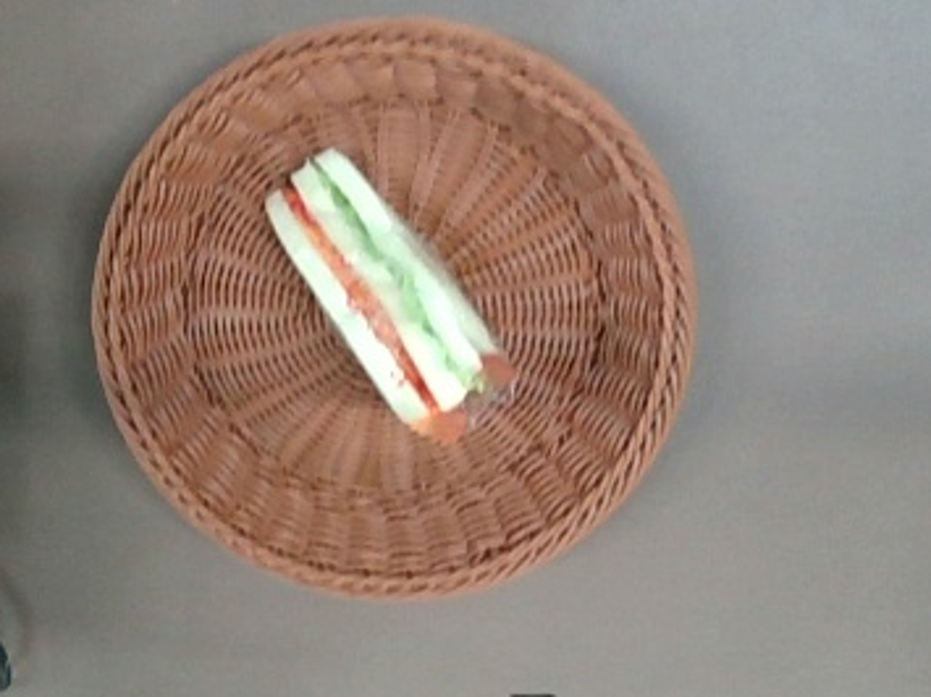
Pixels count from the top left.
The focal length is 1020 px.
Does the round reddish-brown wicker basket located at [187, 412] have a width below 15 cm?
Nope
Going by the photo, to move the sandwich located at [381, 286] to where the round reddish-brown wicker basket located at [187, 412] is, would you go right or left?
Left
On screen, must the round reddish-brown wicker basket located at [187, 412] move down or up to reach the sandwich located at [381, 286]?
Up
